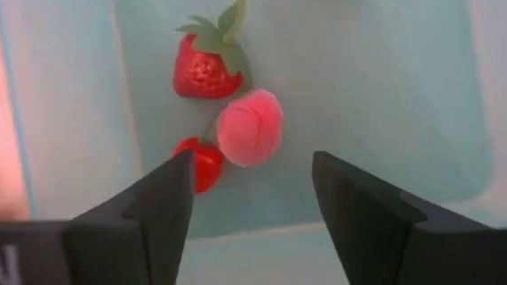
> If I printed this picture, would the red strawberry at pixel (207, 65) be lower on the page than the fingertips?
No.
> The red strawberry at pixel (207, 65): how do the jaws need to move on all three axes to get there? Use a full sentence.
Seen from the gripper's frame, the fingertips reach the red strawberry at pixel (207, 65) by moving 0.02 metres left, 0.04 metres up and 0.03 metres forward.
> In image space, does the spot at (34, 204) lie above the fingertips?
No.
